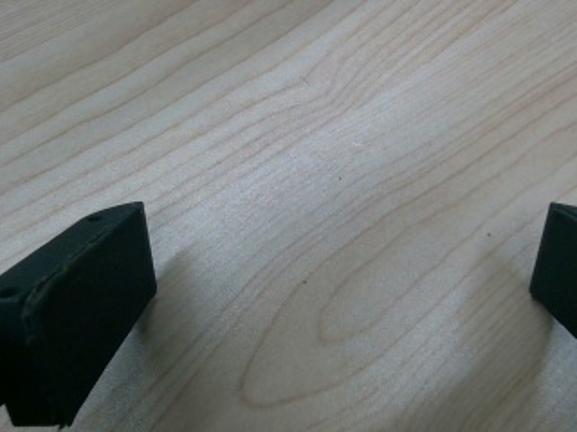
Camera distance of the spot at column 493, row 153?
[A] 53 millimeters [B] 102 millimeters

B

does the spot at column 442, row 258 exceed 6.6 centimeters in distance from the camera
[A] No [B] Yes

B

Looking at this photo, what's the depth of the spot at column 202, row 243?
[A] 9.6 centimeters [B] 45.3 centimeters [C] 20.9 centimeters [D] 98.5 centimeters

A

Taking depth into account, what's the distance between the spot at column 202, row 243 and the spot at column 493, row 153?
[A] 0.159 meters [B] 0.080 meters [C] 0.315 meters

B

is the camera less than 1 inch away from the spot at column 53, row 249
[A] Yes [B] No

B

